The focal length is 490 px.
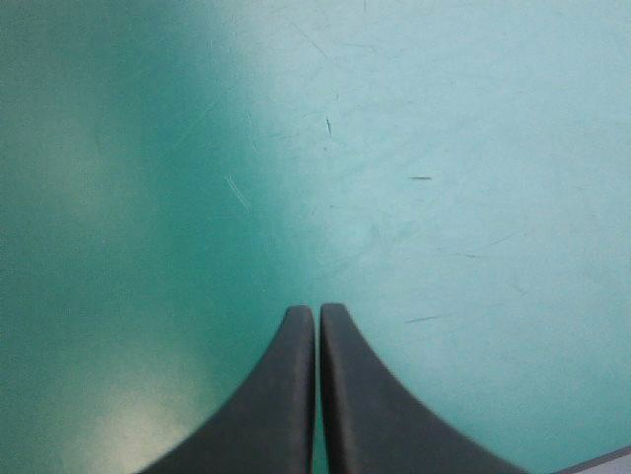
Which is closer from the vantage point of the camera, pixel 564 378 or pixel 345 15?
pixel 564 378

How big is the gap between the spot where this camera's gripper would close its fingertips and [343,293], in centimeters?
8.9

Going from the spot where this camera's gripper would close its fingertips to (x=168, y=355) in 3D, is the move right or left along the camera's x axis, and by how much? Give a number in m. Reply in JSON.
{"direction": "left", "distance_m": 0.062}

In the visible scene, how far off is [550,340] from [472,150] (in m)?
0.09

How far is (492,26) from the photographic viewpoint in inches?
9.39

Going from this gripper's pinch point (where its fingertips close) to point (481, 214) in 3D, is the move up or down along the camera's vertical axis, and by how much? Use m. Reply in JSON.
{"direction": "up", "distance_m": 0.031}

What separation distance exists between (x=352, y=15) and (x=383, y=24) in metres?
0.02

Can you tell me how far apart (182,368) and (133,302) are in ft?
0.12

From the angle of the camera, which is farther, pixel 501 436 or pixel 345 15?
pixel 345 15

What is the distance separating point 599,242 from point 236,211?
0.16 metres

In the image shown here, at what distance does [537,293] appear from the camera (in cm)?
20.2

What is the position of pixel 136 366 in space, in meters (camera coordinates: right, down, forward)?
(-0.074, 0.065, 0.207)

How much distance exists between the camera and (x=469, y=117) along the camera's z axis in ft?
0.74

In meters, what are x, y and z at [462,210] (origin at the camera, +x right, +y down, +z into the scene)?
(0.066, -0.001, 0.214)

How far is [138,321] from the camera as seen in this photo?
21.2 centimetres

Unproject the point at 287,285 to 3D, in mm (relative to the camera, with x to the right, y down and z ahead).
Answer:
(-11, 32, 211)

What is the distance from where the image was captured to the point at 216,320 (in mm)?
210

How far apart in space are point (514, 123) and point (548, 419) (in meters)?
0.12

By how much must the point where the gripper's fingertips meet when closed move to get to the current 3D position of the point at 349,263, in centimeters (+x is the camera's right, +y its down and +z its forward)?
(1.5, -1.0, 9.2)

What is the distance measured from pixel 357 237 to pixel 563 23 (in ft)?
0.47

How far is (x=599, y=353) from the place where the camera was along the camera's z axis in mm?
194

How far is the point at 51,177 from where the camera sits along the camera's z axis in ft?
0.77

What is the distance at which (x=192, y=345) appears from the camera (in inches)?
8.17

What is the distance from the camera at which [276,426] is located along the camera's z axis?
0.07 meters
